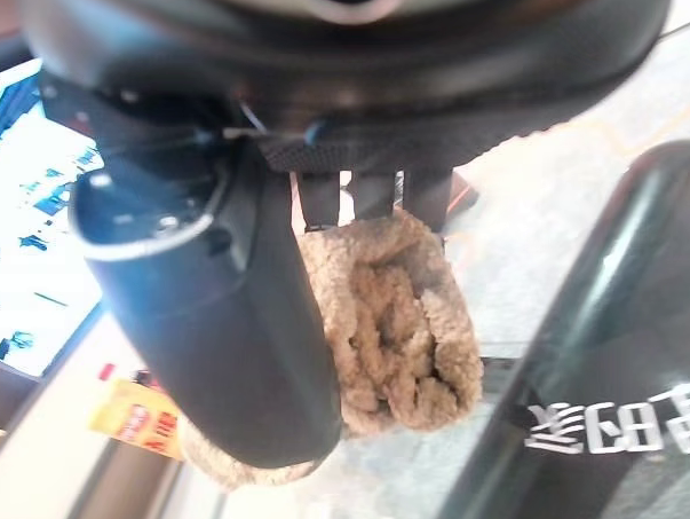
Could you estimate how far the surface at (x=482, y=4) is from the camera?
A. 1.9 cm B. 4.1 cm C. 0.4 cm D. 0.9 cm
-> B
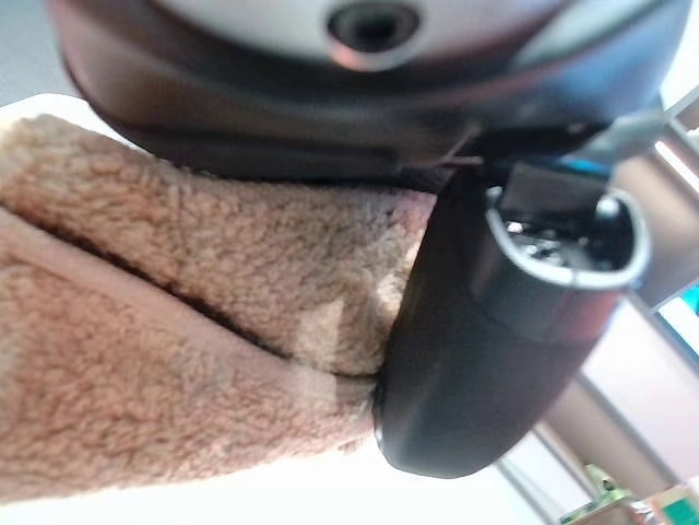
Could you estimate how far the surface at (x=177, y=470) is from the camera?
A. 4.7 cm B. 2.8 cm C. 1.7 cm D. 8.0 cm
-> D
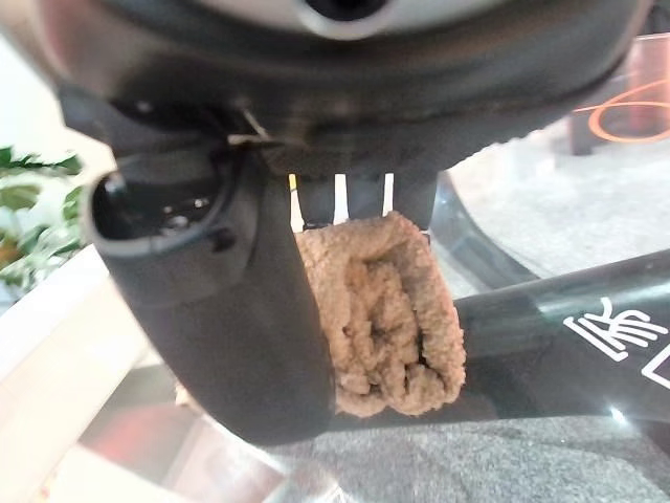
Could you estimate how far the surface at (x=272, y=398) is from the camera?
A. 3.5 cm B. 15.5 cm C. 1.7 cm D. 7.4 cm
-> D
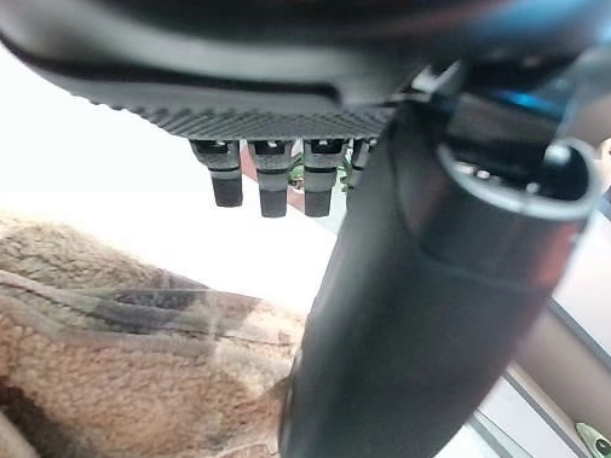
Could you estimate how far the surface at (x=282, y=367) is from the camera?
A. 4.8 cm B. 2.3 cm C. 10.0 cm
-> C
